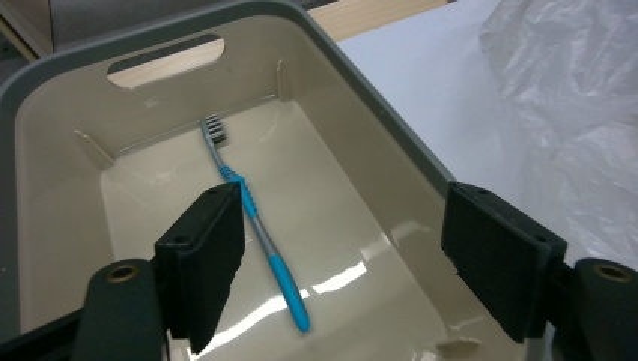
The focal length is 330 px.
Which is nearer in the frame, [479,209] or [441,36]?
[479,209]

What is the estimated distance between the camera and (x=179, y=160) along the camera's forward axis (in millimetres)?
262

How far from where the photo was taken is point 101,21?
5.010 feet

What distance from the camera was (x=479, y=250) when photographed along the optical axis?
8.4 centimetres

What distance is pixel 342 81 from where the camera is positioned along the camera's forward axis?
0.668 ft

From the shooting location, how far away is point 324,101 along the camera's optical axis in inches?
9.43

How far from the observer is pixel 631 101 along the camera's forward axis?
0.942 feet

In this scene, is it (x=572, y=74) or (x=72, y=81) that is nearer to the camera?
(x=72, y=81)

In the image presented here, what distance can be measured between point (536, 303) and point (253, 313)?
16.8 centimetres

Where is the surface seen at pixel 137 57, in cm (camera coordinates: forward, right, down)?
(22.2, -12.4, -8.4)

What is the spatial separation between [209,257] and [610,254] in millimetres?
271

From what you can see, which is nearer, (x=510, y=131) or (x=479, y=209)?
(x=479, y=209)

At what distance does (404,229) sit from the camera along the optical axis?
202 mm

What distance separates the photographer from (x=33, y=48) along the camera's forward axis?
126.1 centimetres

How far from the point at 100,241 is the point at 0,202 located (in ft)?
0.231

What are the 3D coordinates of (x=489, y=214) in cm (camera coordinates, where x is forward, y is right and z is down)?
(7.9, 4.2, 0.8)

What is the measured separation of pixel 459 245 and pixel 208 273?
0.220 ft
